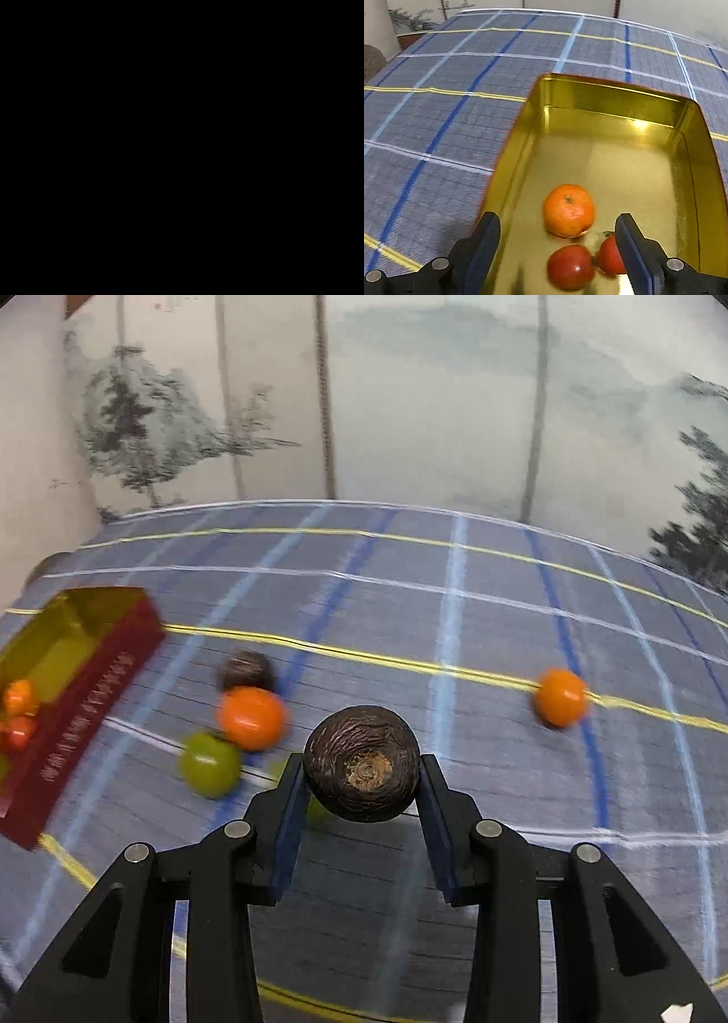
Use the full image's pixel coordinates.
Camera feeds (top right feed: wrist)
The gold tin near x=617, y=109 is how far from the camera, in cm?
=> 26 cm
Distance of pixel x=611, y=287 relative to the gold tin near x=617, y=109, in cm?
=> 18 cm
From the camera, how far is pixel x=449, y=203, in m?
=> 0.20 m
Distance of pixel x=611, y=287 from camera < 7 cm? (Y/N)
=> N
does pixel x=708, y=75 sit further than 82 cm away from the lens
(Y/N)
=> N
